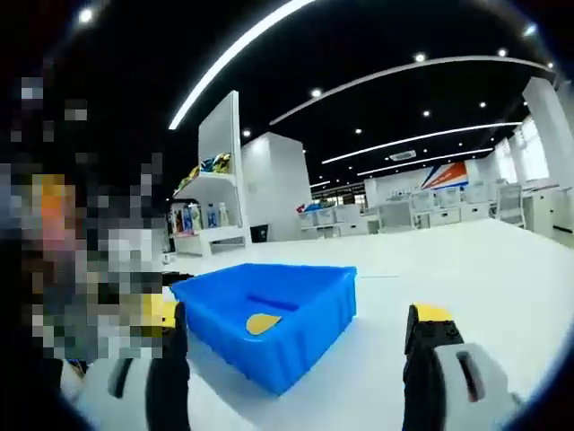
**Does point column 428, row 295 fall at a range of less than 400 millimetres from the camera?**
Yes.

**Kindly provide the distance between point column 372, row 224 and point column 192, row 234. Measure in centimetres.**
201.7

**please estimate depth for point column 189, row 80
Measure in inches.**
68.9

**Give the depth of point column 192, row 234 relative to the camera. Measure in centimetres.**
106.5

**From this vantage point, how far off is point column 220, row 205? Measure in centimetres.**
130.0

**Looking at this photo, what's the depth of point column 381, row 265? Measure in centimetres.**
42.5

